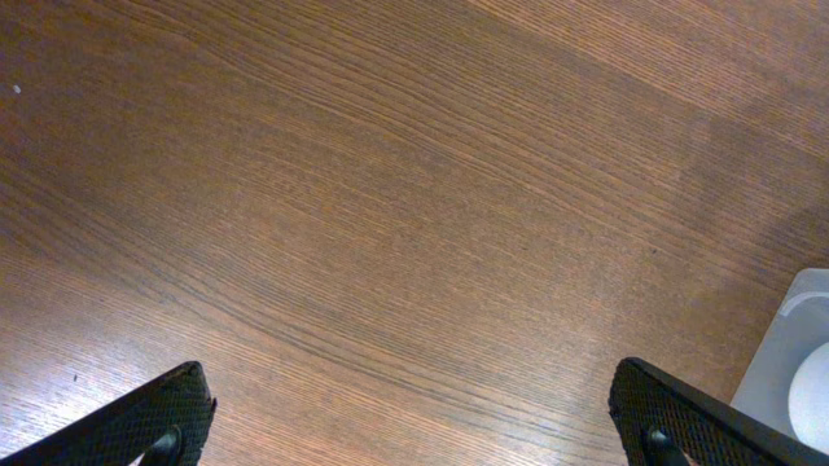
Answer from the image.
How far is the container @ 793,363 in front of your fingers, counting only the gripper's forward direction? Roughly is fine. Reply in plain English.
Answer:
Estimated 6 inches.
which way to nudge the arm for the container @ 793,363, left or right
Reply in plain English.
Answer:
I'd say right.
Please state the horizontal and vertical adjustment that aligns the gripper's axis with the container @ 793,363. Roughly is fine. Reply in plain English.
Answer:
The gripper should go 11 inches right and 6 inches down.
